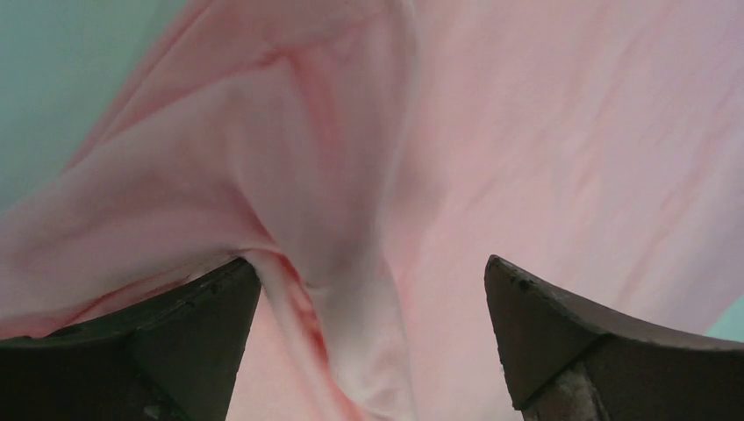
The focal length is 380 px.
How big is the gap between the gripper tips and the pink cloth at (544, 132)? Reply in plain English. Close to 11.2cm.
